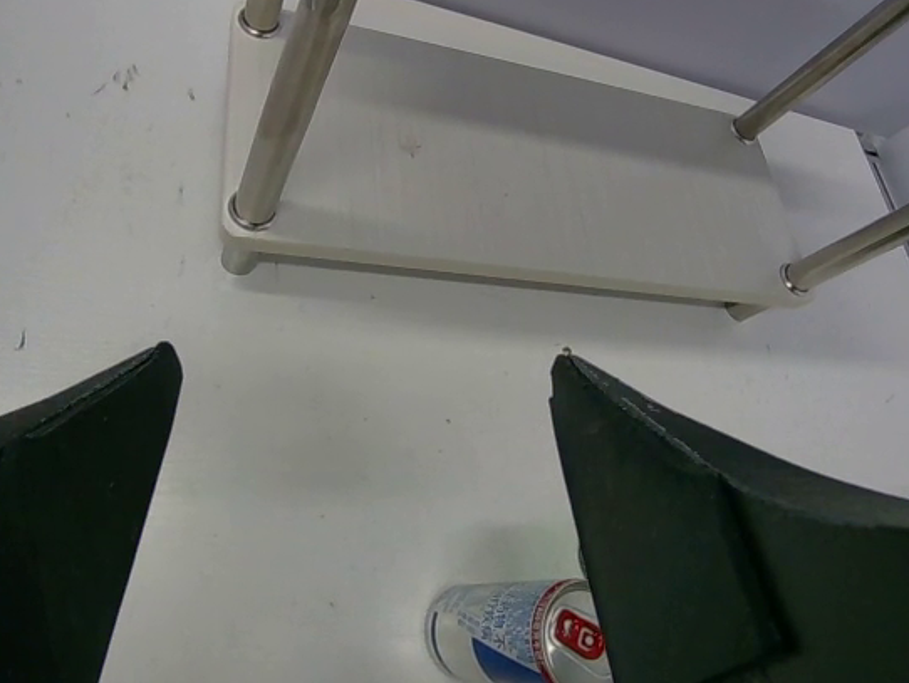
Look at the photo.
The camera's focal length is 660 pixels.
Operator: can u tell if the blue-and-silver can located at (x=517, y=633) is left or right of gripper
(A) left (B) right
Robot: B
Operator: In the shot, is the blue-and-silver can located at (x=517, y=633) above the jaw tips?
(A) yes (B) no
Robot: B
